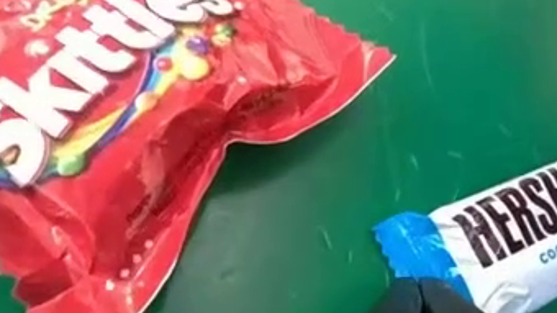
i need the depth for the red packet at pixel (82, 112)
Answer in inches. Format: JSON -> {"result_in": 3.7}
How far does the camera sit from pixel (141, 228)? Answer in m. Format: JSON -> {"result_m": 0.094}
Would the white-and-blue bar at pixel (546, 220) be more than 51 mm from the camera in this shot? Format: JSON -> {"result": true}
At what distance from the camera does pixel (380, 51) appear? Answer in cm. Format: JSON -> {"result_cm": 11.2}
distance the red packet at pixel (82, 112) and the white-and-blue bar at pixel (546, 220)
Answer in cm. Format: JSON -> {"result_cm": 9.2}
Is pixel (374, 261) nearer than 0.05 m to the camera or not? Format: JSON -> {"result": false}
